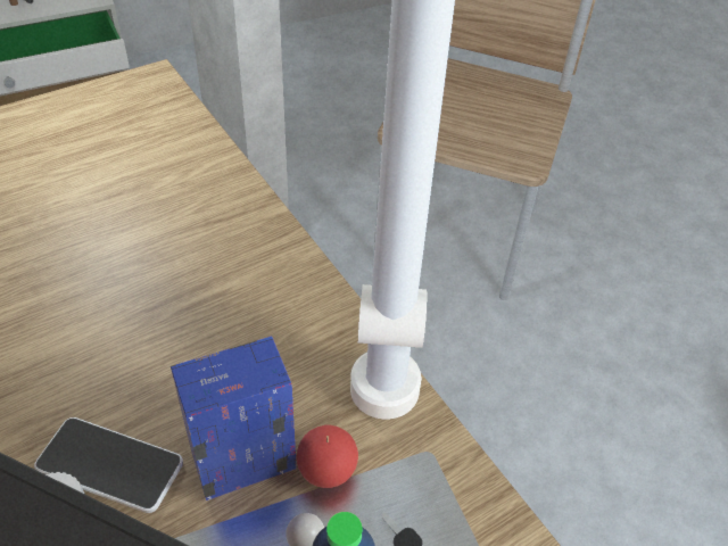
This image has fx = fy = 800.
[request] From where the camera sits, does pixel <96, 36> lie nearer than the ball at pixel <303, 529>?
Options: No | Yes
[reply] No
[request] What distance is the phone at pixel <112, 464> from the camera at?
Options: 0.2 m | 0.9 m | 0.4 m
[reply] 0.9 m
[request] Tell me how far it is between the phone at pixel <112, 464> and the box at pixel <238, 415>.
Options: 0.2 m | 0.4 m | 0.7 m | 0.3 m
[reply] 0.2 m
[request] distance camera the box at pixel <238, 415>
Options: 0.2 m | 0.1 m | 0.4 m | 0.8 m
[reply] 0.8 m
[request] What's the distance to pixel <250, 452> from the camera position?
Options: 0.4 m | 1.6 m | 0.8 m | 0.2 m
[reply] 0.8 m
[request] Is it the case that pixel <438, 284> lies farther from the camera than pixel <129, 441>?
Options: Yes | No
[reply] Yes
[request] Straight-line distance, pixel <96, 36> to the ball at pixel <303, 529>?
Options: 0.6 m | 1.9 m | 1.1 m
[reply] 1.9 m
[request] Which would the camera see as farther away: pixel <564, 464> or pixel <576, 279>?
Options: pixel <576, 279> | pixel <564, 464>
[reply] pixel <576, 279>
